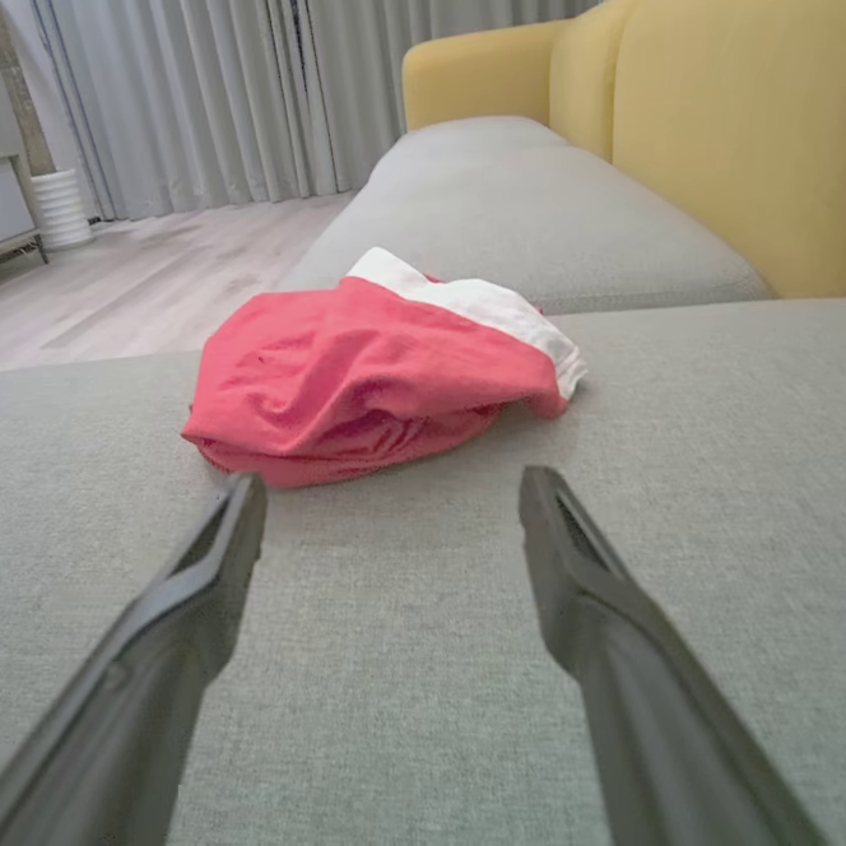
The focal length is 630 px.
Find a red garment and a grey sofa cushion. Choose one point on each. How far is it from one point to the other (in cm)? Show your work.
Red garment: pixel (362, 372), depth ≈ 25.1 cm
Grey sofa cushion: pixel (582, 255), depth ≈ 66.5 cm
Difference in the image plane ≈ 27.7 cm
Depth difference = 66.5 - 25.1 = 41.4 cm
Distance = √(difference in the image plane² + depth difference²) = √(27.7² + 41.4²) = 49.8 cm
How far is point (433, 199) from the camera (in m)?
0.964
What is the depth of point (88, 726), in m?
0.064
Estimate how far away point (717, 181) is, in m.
0.808
